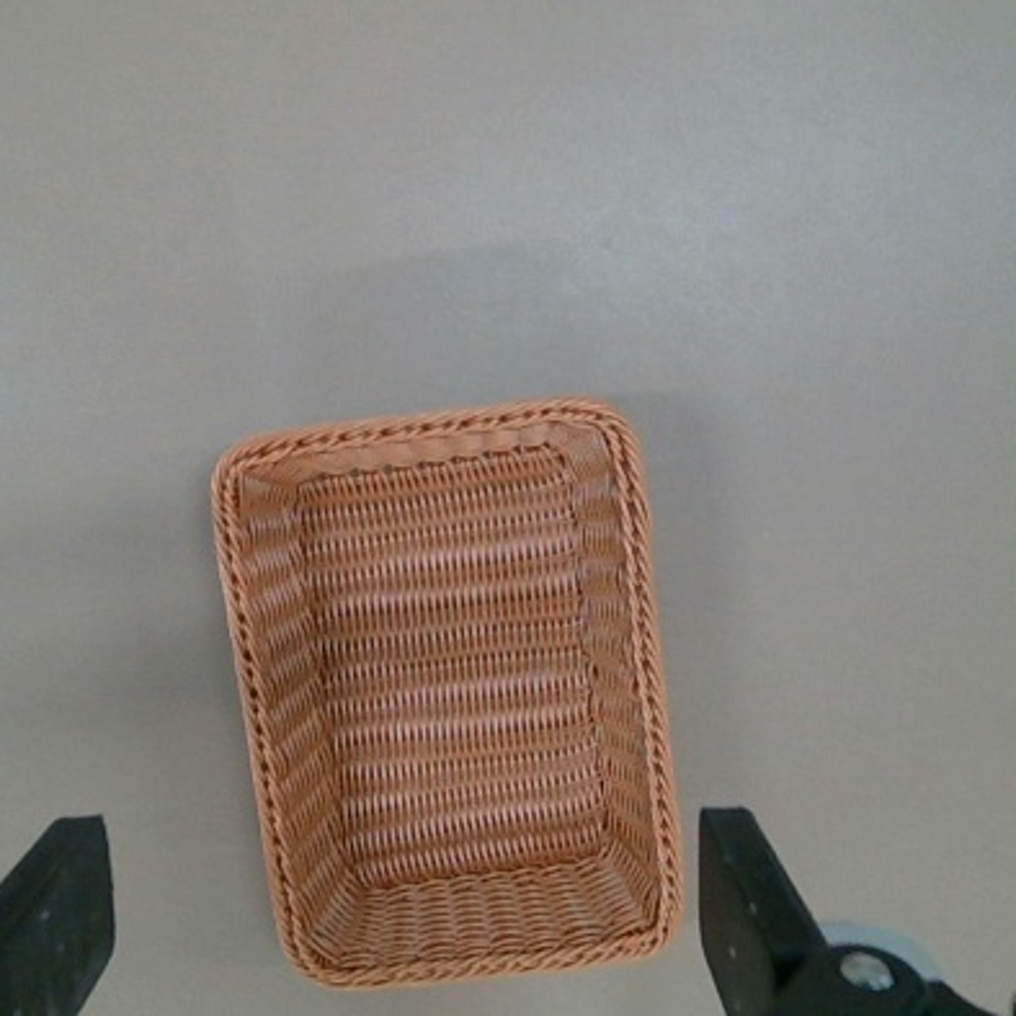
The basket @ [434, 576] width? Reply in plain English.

The real-world width of the basket @ [434, 576] is close to 0.239 m.

